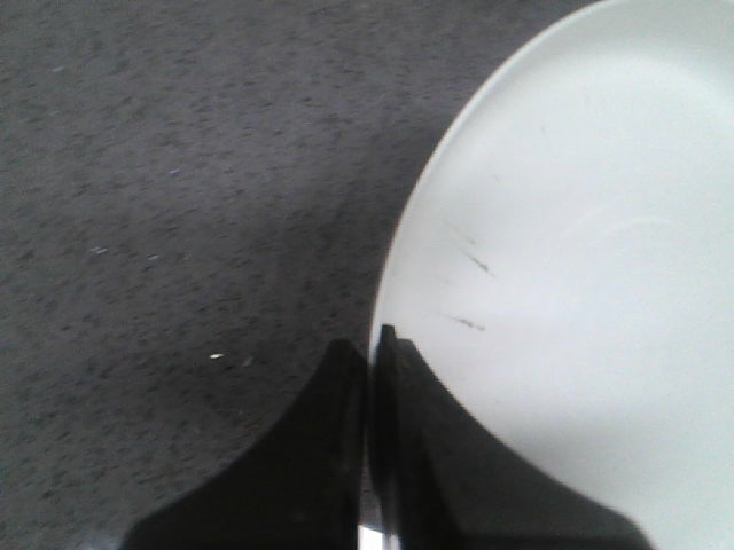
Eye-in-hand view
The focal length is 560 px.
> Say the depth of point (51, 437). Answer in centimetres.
Around 23.2 centimetres.
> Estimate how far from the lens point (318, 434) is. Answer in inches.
Looks like 3.2 inches.
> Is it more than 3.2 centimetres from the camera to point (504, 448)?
yes
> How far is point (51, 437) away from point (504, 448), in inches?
About 8.7 inches apart.
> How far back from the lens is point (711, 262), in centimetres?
I'd estimate 18.1 centimetres.
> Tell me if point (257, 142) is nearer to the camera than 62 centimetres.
yes
